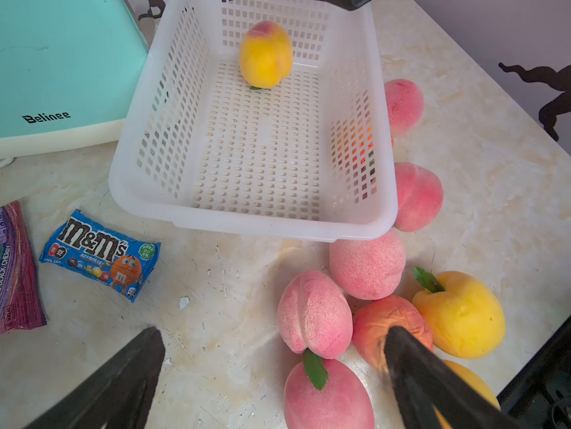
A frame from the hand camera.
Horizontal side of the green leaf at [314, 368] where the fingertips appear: left
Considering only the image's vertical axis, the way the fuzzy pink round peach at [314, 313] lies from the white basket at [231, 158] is down.
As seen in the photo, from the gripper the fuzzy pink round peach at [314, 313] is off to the right.
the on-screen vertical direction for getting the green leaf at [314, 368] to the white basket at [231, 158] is up
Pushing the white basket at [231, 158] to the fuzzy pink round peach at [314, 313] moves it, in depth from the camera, closer
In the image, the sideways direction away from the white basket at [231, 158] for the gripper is right.
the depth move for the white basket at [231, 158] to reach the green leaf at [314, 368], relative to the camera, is closer
